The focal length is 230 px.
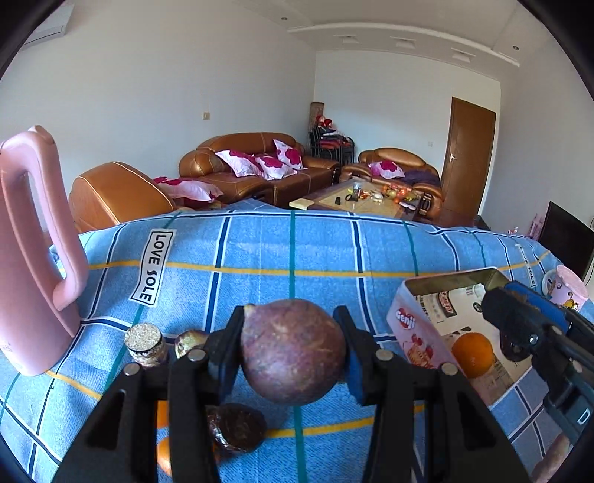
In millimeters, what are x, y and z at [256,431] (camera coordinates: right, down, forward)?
(-21, 108, 107)

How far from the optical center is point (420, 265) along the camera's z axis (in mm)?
257

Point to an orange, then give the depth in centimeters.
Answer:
(472, 354), 13.5 centimeters

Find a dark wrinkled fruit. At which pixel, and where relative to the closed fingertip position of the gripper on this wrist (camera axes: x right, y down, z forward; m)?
(236, 427), offset (-0.032, 0.069, -0.026)

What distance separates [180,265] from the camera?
0.224m

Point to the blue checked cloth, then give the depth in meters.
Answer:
(260,260), 0.243 meters

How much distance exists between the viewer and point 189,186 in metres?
1.181

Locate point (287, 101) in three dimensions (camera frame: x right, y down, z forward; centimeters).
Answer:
(-5.5, -248.8, 310.8)

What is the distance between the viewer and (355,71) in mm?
3094

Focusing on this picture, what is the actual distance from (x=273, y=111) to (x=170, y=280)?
351.1cm

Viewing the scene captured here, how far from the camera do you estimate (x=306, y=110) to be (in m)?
3.614

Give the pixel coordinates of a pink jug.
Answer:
[33,260]

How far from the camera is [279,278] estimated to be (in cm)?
23.5

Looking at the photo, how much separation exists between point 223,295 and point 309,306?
14.7 cm

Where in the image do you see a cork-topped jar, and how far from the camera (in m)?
(145, 344), 0.139 m

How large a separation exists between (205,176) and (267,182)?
1.926 feet

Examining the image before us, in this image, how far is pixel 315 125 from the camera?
349.4 cm

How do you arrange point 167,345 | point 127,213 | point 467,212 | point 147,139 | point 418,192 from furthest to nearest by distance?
point 467,212 → point 418,192 → point 147,139 → point 127,213 → point 167,345

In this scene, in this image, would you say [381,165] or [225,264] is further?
[381,165]

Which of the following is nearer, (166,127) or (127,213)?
(127,213)

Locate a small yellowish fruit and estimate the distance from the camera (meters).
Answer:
[190,341], 0.149 meters

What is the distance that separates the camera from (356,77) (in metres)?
3.146

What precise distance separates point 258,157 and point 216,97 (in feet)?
3.143
